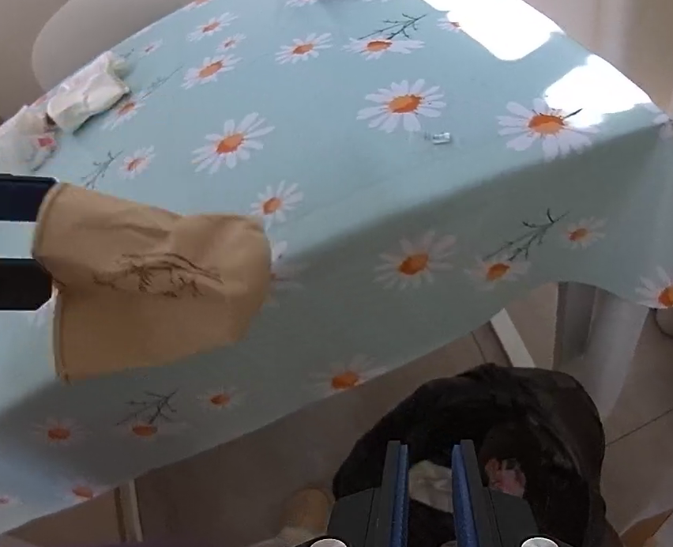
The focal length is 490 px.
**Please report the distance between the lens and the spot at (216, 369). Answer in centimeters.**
32.6 cm.

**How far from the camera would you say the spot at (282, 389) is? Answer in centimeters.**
37.0 cm.

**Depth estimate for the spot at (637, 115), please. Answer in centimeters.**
26.1 cm.

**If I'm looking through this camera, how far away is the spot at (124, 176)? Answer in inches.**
15.4 in.

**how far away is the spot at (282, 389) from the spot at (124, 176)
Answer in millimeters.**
227 mm.

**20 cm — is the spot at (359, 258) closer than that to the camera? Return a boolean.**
False

